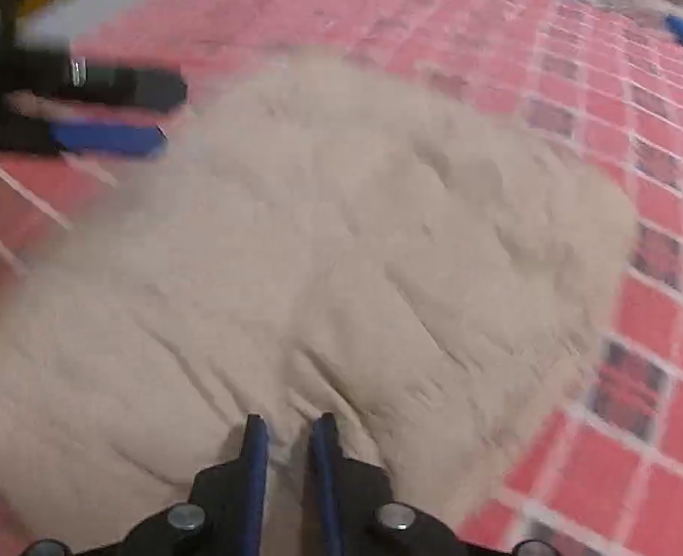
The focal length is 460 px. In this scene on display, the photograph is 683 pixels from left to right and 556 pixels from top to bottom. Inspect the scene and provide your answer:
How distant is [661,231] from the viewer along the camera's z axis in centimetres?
25.5

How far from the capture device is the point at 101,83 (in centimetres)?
16.8

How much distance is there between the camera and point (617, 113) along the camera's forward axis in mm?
349

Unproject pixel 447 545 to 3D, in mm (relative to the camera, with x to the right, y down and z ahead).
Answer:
(20, 46, 70)

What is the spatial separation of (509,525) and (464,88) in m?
0.347

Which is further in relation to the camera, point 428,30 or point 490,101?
point 428,30

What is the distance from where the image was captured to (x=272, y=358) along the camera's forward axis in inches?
6.17

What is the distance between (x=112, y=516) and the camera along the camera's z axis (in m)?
0.122

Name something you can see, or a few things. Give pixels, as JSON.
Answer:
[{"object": "jacket", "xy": [302, 248]}]

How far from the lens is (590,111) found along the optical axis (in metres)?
0.351

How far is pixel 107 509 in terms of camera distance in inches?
4.82

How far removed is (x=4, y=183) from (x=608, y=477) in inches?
20.92

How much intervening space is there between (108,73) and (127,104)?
18mm

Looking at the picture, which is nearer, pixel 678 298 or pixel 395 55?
pixel 678 298

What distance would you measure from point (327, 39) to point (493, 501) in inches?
18.77

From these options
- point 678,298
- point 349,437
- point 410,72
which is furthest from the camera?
point 410,72

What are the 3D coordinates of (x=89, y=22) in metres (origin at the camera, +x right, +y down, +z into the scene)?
(-0.832, -0.916, 1.231)

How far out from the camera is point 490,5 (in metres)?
0.523
